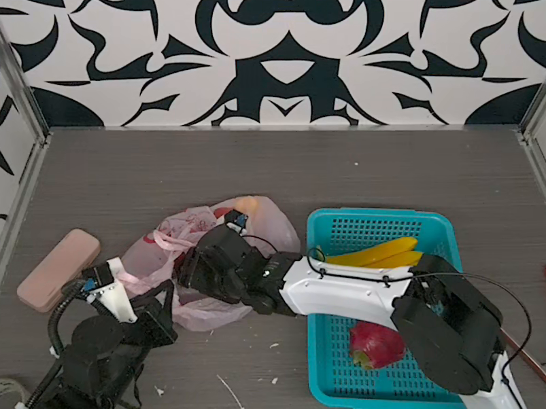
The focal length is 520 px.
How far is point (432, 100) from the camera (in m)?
1.244
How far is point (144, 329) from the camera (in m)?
0.696
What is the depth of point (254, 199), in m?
1.032
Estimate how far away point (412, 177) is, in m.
1.165
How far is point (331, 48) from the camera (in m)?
1.127
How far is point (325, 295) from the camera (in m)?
0.631
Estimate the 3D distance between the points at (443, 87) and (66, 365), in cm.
99.7
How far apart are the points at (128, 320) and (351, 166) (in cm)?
66.5
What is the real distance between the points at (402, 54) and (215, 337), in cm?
72.7
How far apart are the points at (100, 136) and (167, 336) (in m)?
0.720
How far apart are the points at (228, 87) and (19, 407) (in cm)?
79.9
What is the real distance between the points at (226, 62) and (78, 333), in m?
0.726
